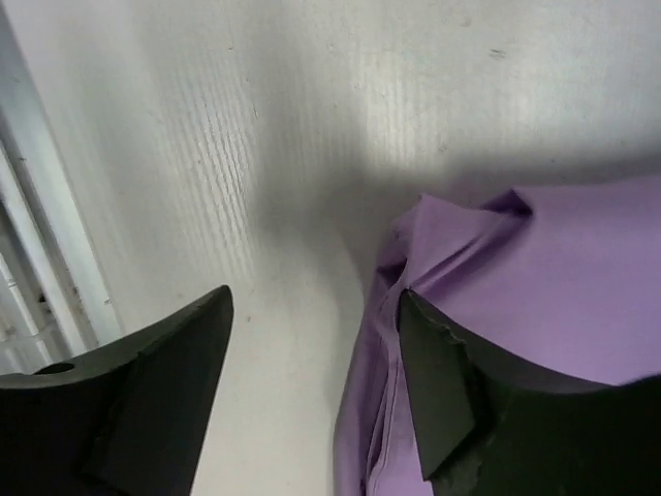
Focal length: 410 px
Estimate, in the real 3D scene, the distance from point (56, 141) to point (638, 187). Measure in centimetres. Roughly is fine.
27 cm
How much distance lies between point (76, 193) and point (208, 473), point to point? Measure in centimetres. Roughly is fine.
19 cm
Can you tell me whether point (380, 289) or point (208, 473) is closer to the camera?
Point (380, 289)
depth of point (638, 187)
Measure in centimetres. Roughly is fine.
18 cm
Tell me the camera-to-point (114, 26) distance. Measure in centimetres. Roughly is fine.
17 cm
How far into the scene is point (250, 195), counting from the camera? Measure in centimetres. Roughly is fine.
20 cm
